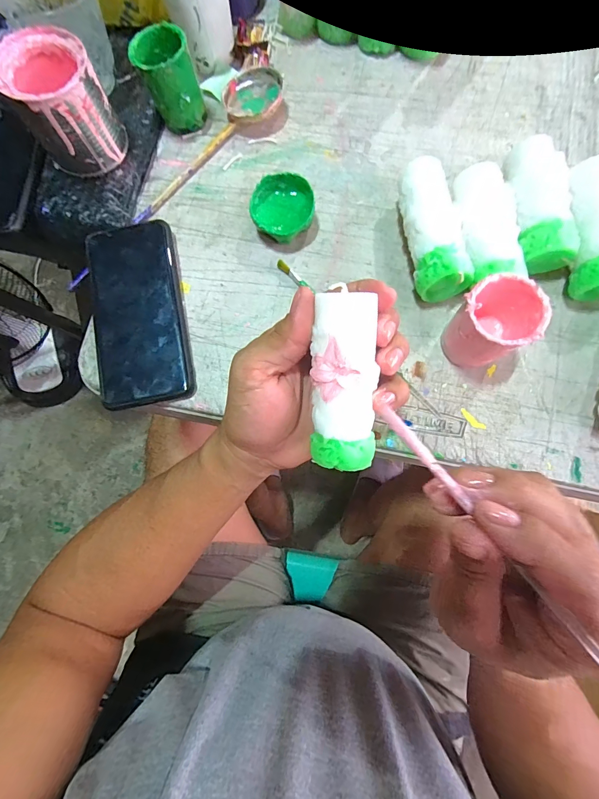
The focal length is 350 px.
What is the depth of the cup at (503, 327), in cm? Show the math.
Edges: (442, 349), (546, 295)
True size parallel to the image plane ≈ 8.6 cm
Size in the image = √((546 − 442)² + (349 − 295)²) = 117 px
Depth = focal length × true size / size in the image = 350 × 8.6 / 117 = 25.7 cm
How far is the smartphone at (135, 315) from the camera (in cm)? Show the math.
Edges: (124, 226), (151, 404)
True size parallel to the image plane ≈ 15.4 cm
Size in the image = √((151 − 124)² + (404 − 226)²) = 180 px
Depth = focal length × true size / size in the image = 350 × 15.4 / 180 = 29.9 cm
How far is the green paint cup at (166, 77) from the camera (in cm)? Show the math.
Edges: (152, 24), (184, 134)
True size parallel to the image plane ≈ 10.5 cm
Size in the image = √((184 − 152)² + (134 − 24)²) = 115 px
Depth = focal length × true size / size in the image = 350 × 10.5 / 115 = 32.0 cm
